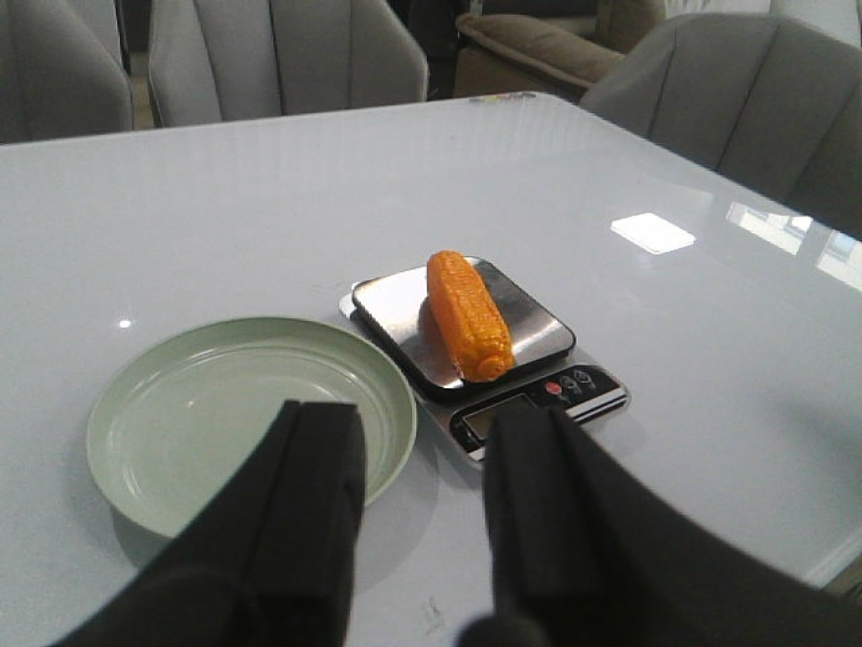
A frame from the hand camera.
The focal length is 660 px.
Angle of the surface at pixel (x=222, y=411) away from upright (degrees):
86
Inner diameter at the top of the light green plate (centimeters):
18.2
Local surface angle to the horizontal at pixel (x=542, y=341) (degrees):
1
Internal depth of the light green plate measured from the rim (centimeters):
2.2
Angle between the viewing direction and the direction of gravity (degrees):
54
